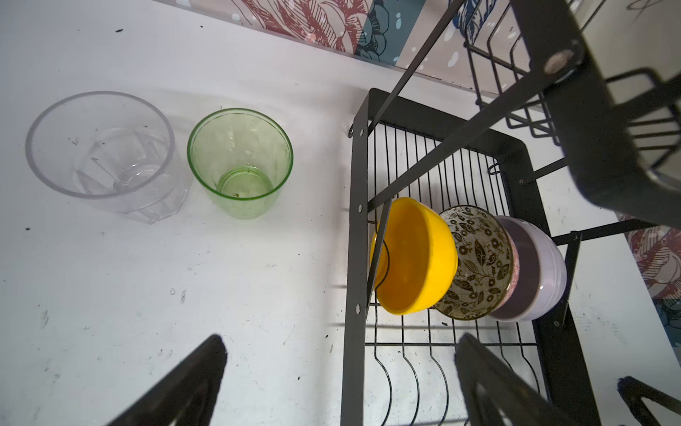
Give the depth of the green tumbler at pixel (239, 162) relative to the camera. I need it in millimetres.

around 286 millimetres

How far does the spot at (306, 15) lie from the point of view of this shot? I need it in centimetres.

around 39.1 centimetres

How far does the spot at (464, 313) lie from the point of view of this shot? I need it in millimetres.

around 252 millimetres

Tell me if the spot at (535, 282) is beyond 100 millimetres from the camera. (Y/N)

Y

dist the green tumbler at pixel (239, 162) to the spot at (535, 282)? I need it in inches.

around 13.2 inches

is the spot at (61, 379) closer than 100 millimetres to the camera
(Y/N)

N

